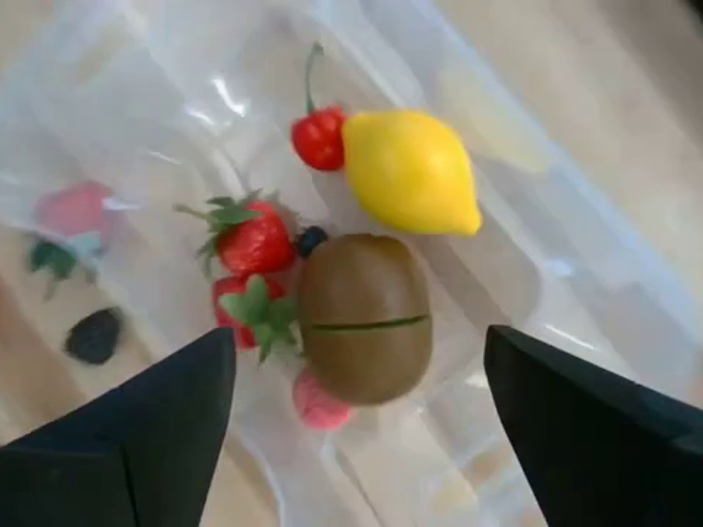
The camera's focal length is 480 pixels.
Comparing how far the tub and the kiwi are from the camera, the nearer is the kiwi.
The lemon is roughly 4.7 cm across.
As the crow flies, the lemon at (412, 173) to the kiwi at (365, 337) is 6.0 cm.
